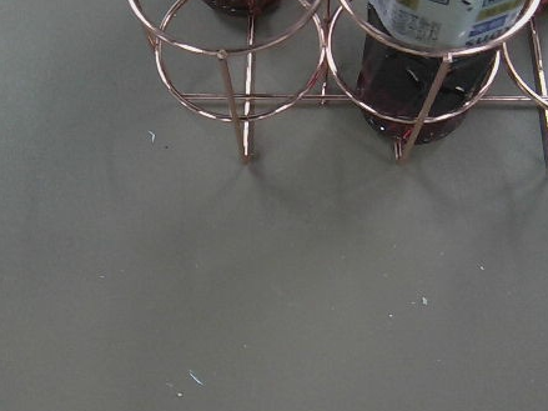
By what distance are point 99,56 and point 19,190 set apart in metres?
0.098

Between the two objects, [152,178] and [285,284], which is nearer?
[285,284]

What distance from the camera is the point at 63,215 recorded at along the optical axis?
335 mm

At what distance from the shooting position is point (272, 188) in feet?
1.099

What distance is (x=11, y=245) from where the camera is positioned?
331mm

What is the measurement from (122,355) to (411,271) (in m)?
0.161

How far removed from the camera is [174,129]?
1.149 feet

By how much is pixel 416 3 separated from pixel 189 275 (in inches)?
7.26

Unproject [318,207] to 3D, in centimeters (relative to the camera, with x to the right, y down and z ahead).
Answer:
(2.6, 0.1, 33.0)

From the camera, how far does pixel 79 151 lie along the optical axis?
348 millimetres

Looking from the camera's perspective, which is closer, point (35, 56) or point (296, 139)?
point (296, 139)

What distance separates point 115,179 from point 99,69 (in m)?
0.076

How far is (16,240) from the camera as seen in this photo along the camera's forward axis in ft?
1.088

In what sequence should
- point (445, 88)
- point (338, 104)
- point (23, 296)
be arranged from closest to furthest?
point (445, 88) < point (23, 296) < point (338, 104)

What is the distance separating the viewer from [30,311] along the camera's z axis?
31.8cm

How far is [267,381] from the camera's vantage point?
0.983 feet

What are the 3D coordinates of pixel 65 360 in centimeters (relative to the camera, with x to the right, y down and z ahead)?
(-11.0, 8.2, 30.9)

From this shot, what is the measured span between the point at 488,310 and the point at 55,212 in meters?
0.247

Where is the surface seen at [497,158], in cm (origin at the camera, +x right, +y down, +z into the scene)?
(12.9, -2.8, 33.6)

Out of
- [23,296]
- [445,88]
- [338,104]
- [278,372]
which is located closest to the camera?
[445,88]

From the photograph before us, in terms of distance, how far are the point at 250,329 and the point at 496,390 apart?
12.9cm

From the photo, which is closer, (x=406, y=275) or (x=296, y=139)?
(x=406, y=275)

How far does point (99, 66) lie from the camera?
36.7 cm
